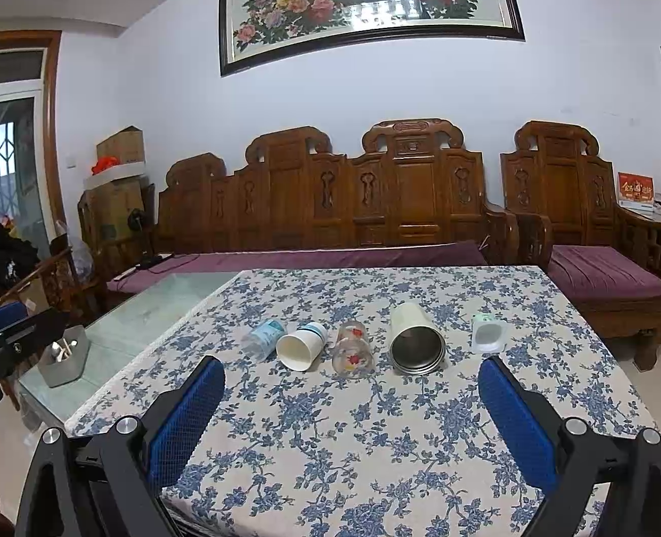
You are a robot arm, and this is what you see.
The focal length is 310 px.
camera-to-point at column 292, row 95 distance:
5.2 ft.
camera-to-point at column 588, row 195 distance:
3.9 ft.
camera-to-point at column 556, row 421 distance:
0.2 ft.
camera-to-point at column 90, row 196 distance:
5.3 ft.
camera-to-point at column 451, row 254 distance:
4.3 ft.
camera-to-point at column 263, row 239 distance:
5.9 ft.
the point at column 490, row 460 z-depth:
0.9 ft.
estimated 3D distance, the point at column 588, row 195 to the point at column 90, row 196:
9.9 ft.
